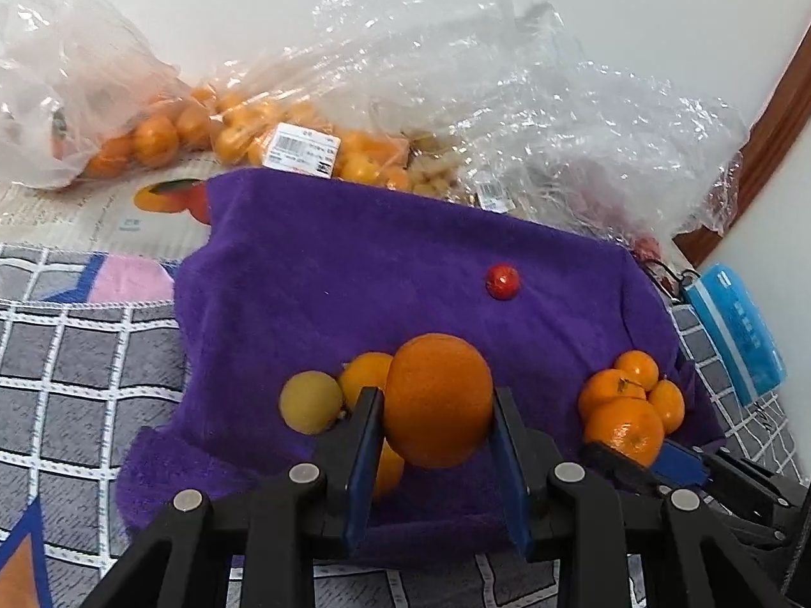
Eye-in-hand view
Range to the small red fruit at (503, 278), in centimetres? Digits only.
26.5
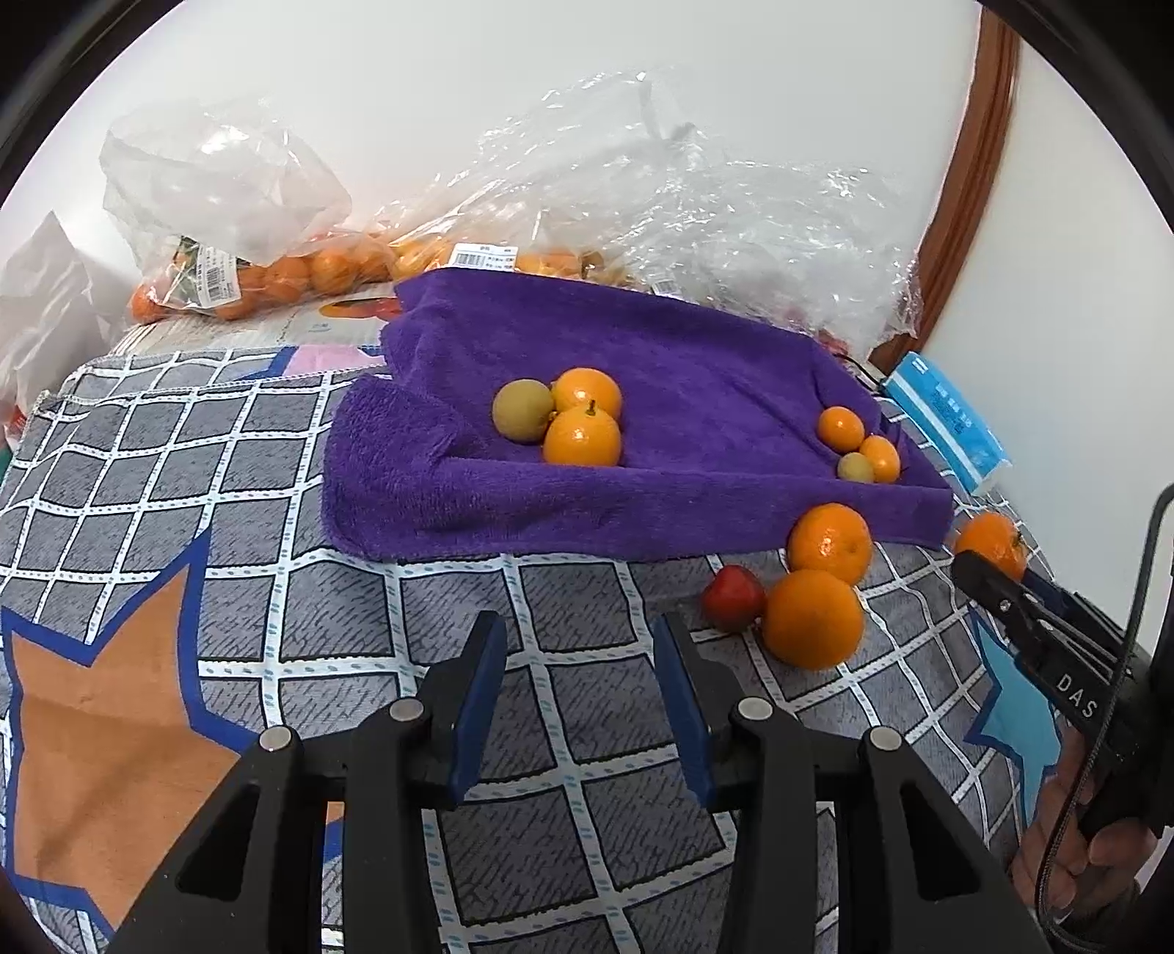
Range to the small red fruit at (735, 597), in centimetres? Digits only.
15.3
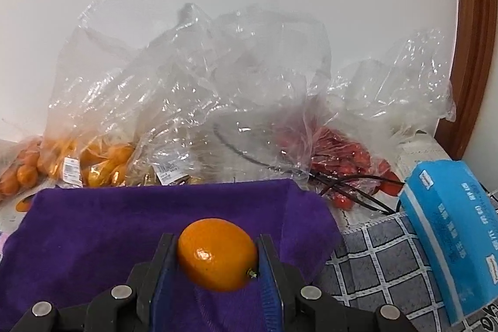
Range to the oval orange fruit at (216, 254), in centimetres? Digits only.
10.3
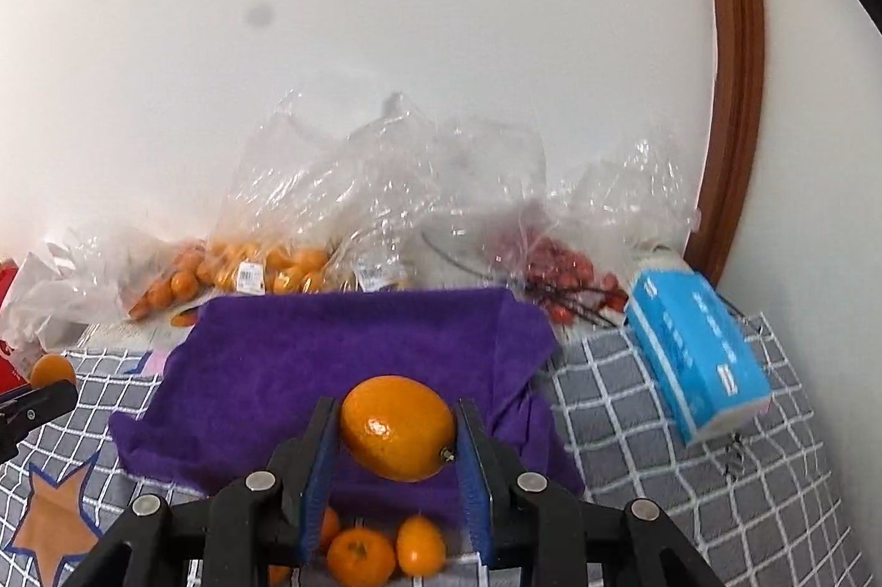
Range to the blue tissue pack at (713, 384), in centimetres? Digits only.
21.3
